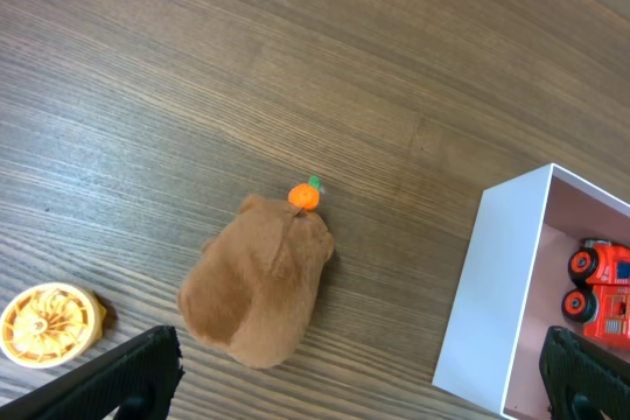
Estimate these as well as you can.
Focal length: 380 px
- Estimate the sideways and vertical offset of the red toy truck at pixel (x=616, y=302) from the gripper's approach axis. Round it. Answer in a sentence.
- The sideways and vertical offset from the gripper's axis to the red toy truck at pixel (x=616, y=302) is 23 cm right and 15 cm down.
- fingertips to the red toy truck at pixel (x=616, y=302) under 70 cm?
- yes
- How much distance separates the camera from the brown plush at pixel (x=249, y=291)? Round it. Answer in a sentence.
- In camera coordinates, the brown plush at pixel (x=249, y=291) has a depth of 22 cm.
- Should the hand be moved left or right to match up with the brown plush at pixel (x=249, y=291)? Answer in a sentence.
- Relative to my fingers, the brown plush at pixel (x=249, y=291) is on my left.
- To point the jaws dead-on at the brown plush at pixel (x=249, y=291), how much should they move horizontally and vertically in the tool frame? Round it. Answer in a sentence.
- To line the gripper up with the brown plush at pixel (x=249, y=291) in its own frame, it should move 7 cm left and 7 cm down.
